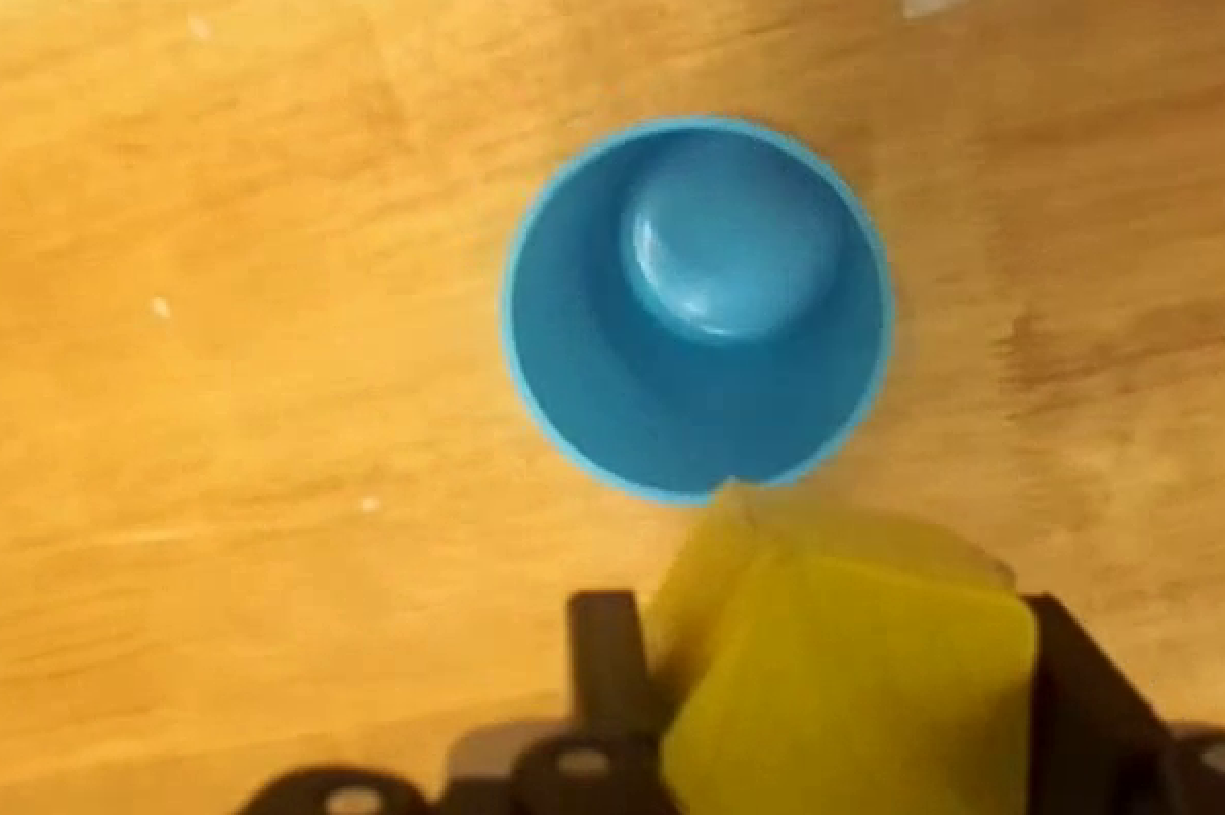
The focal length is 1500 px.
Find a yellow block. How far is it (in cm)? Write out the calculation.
Position in the image: (836, 621)
Opposite edges: (669, 693), (1029, 719)
Span in pixels = √((1029 − 669)² + (719 − 693)²) = 361 px
True span ≈ 3.6 cm
Depth = focal length × true span / span in pixels = 1500 × 3.6 / 361 = 15.0 cm
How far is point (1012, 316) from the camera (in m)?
0.364
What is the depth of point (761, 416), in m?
0.345
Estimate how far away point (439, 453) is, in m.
0.410
